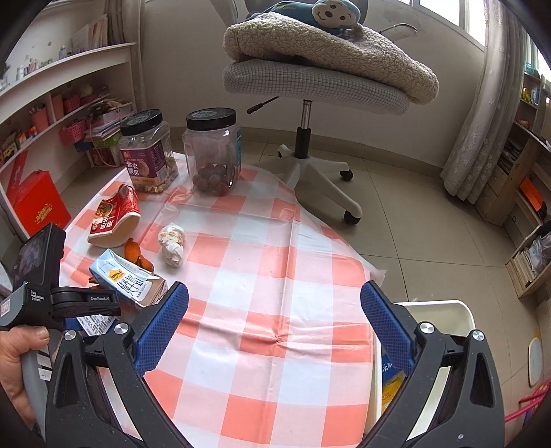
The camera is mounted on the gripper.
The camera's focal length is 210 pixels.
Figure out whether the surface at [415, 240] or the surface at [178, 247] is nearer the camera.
the surface at [178, 247]

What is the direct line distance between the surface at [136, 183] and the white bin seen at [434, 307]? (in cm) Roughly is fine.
64 cm

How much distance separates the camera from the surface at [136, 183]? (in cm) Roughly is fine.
40 cm

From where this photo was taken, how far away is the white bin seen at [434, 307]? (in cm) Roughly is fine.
26 cm

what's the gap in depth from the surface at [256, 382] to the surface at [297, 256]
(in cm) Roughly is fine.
13 cm

